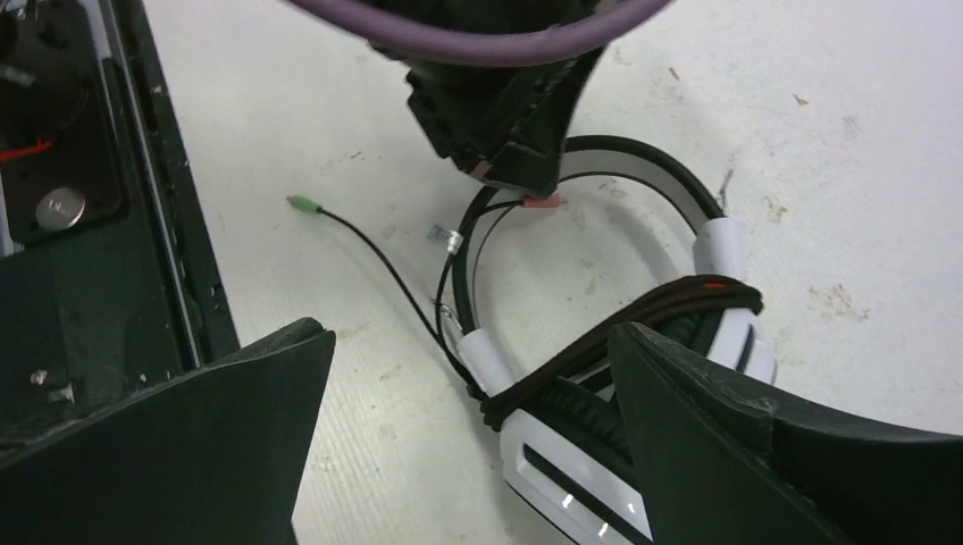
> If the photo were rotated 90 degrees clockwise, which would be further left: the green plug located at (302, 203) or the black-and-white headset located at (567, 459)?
the black-and-white headset
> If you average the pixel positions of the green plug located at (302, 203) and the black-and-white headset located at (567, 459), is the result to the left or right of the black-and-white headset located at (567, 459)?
left
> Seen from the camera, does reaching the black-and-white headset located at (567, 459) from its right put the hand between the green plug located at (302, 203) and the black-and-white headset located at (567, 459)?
no
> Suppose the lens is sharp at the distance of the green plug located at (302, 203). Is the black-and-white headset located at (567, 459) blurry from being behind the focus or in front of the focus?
in front of the focus
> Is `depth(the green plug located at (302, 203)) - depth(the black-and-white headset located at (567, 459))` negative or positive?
positive
